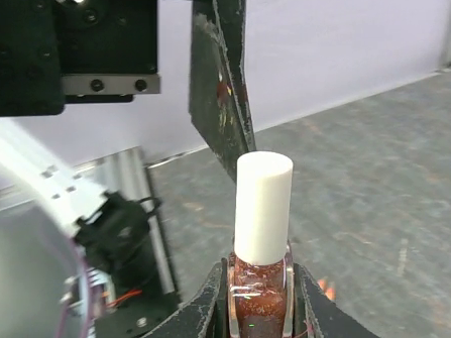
> If the robot picked up the bottle, which way would it have to carry it in the image to reach the white cap at (x=263, y=188), down or up?
up
> Does the white cap at (x=263, y=188) come in wider than 1 inch?
Nope.
